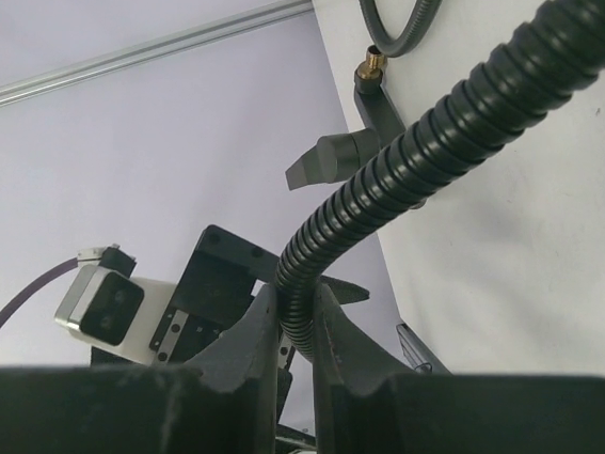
Of the spot at (x=553, y=262) and the spot at (x=583, y=141), which is a longer way from the camera? spot at (x=553, y=262)
what is distance between the spot at (x=554, y=219) and the spot at (x=449, y=198)
Answer in centimeters. Leave out the unit. 15.5
Determine the distance from the spot at (x=456, y=19) to the spot at (x=553, y=262). Answer in centimeters. Leave out the unit. 16.4
Is the spot at (x=554, y=219) or is the spot at (x=449, y=198) the farther one from the camera? spot at (x=449, y=198)
I'd like to know the distance between the spot at (x=362, y=249) and the spot at (x=213, y=141). Answer in centimeters. Leave out the unit. 40.6
